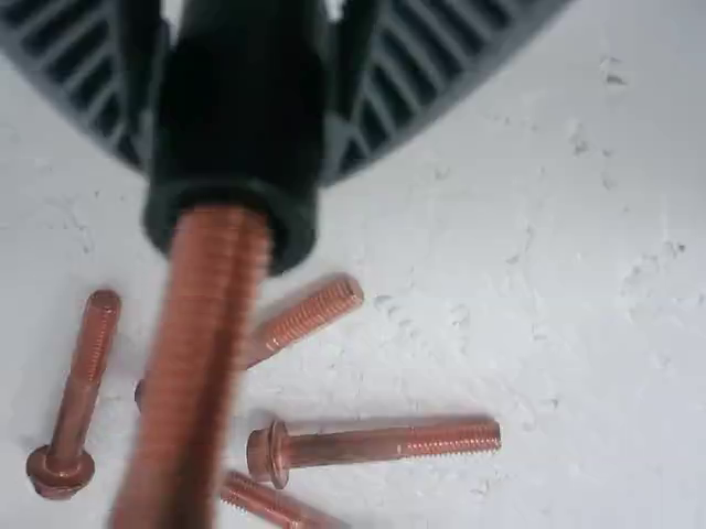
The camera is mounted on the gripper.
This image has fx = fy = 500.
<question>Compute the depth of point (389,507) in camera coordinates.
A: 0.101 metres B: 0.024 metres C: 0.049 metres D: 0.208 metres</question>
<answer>D: 0.208 metres</answer>
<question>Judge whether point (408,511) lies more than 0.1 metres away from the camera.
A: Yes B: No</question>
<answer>A: Yes</answer>
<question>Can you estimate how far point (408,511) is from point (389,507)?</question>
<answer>0.008 metres</answer>
